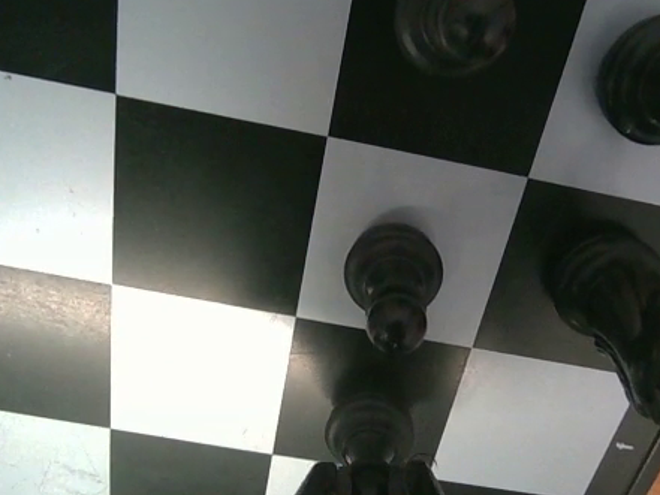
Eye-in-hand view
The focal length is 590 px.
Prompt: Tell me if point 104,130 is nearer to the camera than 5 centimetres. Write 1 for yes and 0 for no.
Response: 0

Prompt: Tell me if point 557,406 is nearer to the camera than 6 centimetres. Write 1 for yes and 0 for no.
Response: 0

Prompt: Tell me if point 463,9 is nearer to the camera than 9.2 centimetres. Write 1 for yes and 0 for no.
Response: 1

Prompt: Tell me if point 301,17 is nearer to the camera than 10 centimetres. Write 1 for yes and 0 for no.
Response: 1

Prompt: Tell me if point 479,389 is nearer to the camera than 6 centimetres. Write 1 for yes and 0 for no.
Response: 0

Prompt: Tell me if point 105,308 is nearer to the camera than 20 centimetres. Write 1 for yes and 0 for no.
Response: 1

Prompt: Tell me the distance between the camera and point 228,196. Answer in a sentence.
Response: The image puts point 228,196 at a depth of 9.5 centimetres.

